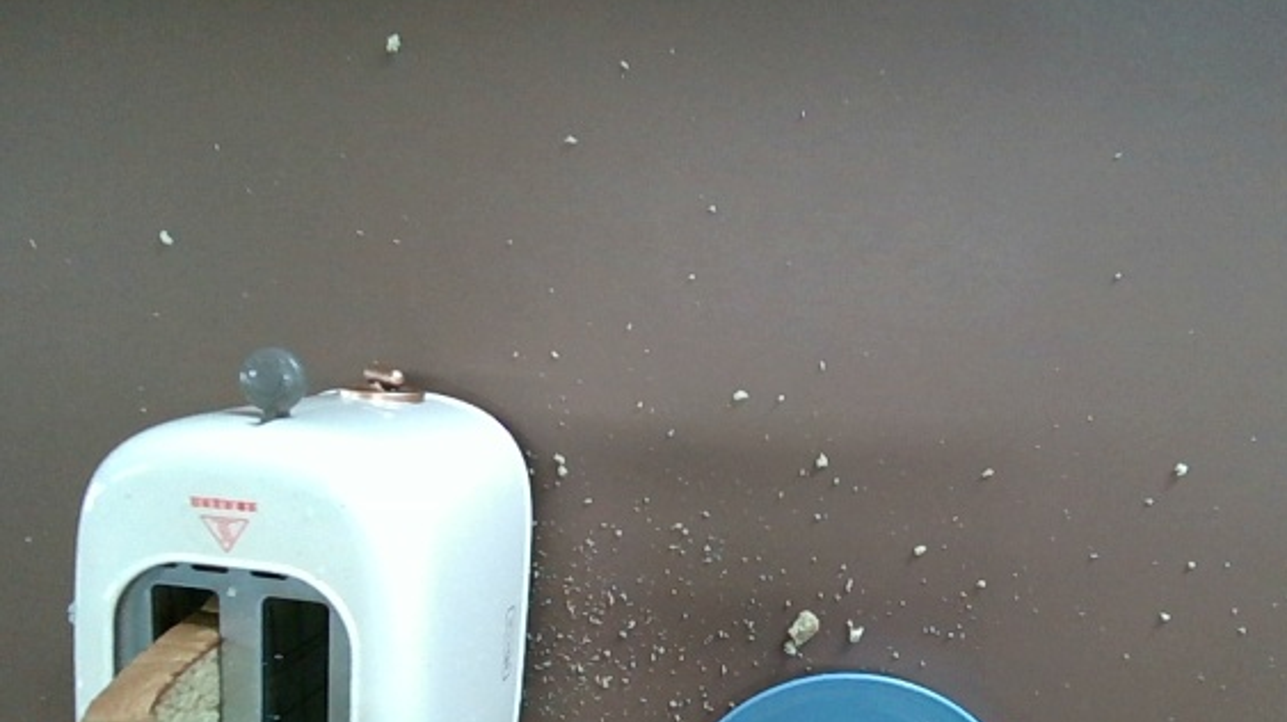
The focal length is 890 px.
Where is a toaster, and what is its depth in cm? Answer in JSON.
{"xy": [353, 522], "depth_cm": 30.8}
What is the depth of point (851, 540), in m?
0.47
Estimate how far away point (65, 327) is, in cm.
46.0
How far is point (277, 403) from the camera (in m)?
0.32
